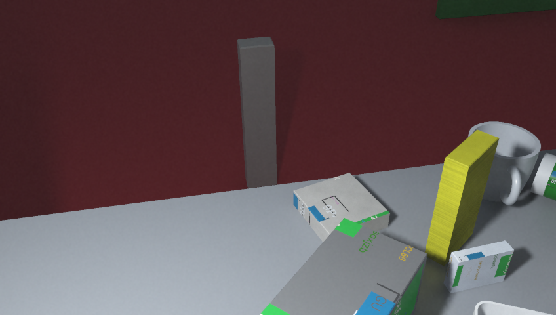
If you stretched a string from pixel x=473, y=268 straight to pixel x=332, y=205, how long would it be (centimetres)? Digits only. 17.1
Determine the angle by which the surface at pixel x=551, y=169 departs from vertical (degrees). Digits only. 51
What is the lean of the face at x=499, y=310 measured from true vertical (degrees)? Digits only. 0
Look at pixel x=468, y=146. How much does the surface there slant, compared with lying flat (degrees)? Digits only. 0
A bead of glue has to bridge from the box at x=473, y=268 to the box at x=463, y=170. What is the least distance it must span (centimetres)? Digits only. 2.1
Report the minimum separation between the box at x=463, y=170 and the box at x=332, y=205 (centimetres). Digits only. 5.5
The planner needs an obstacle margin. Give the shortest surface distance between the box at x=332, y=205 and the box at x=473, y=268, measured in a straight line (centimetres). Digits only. 9.7
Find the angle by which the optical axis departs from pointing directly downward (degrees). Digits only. 54
